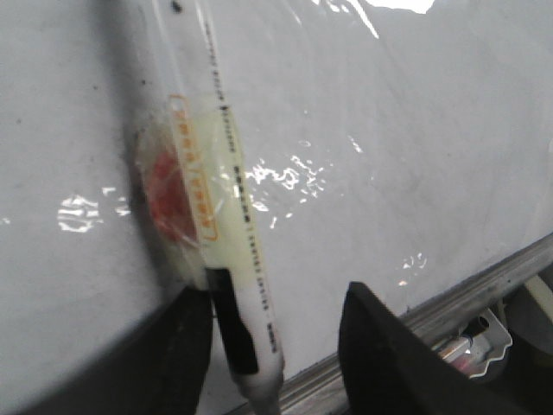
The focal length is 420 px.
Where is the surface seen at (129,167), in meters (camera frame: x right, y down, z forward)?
(-0.040, -0.006, 0.116)

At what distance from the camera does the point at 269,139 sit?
0.478ft

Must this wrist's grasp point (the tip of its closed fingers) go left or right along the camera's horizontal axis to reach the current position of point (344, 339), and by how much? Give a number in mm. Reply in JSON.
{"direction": "right", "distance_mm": 18}

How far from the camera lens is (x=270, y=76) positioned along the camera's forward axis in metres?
0.146

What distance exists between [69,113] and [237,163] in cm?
4.4

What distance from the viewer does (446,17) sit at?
0.710ft

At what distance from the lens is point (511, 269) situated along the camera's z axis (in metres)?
0.275

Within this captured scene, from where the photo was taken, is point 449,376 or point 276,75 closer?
point 449,376

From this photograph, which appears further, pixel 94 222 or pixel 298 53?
pixel 298 53

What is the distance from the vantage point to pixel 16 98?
0.099 m

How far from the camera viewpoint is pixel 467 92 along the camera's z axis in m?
0.235

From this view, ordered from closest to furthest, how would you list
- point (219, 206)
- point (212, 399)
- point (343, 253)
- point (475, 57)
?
point (219, 206) → point (212, 399) → point (343, 253) → point (475, 57)

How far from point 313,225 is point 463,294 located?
0.399ft

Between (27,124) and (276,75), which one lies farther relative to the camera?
(276,75)

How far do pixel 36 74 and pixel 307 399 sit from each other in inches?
5.34

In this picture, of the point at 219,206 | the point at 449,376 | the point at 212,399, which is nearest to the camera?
the point at 449,376

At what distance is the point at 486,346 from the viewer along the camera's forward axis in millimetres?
484

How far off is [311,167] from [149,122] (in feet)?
0.212

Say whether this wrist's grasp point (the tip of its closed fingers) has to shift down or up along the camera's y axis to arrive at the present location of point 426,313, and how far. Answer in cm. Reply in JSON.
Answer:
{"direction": "down", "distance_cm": 2.7}

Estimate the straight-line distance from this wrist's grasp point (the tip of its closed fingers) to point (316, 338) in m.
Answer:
0.056

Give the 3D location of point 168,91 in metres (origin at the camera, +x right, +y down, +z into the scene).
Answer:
(-0.025, -0.023, 0.100)

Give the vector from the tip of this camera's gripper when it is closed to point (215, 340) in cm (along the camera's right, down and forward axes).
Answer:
(-1.9, 1.4, 1.8)

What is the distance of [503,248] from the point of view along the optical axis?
0.272 m

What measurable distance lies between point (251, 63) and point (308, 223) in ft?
0.200

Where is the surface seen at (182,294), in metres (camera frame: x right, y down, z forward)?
(-0.022, 0.025, 0.101)

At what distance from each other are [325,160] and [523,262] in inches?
7.93

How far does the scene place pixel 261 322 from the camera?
10.4 centimetres
